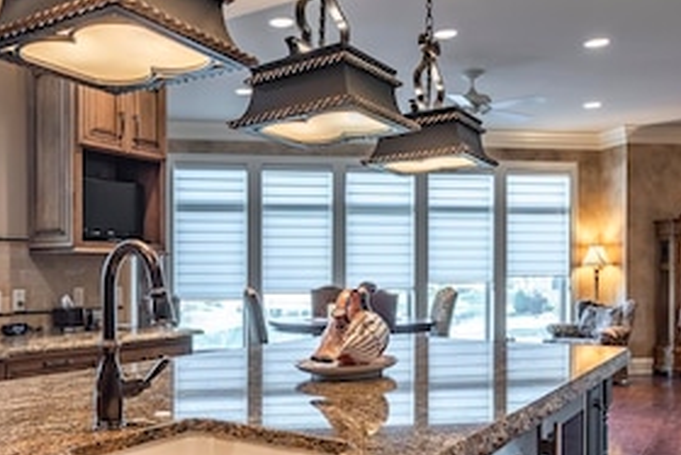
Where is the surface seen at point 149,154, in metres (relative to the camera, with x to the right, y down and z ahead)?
(-1.16, -0.43, 4.36)

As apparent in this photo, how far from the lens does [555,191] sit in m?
9.29

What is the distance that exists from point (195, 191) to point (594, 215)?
484 centimetres

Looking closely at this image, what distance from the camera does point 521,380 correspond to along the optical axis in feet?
7.07

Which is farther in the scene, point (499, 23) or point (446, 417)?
point (499, 23)

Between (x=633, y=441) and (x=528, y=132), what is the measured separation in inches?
177

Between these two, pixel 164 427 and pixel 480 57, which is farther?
pixel 480 57

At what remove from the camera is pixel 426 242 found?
8.73 metres

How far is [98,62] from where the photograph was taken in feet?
6.30

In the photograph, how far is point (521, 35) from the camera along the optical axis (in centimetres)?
528

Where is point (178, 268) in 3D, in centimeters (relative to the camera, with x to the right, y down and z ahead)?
(-176, 45, 772)

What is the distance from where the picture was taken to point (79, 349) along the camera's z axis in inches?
133

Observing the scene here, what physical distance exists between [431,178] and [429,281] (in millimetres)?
1210

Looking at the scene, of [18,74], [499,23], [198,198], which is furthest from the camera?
[198,198]

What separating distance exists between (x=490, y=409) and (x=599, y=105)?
6.61 metres

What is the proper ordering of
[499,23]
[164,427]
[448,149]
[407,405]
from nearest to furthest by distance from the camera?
[164,427]
[407,405]
[448,149]
[499,23]

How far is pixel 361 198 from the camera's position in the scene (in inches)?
336

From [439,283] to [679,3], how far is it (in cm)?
457

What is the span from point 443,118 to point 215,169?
201 inches

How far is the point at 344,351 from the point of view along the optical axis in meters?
2.22

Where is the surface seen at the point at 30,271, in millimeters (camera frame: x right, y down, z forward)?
(-1765, 250, 3984)

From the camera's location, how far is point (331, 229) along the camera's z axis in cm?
838

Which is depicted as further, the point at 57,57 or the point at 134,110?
the point at 134,110
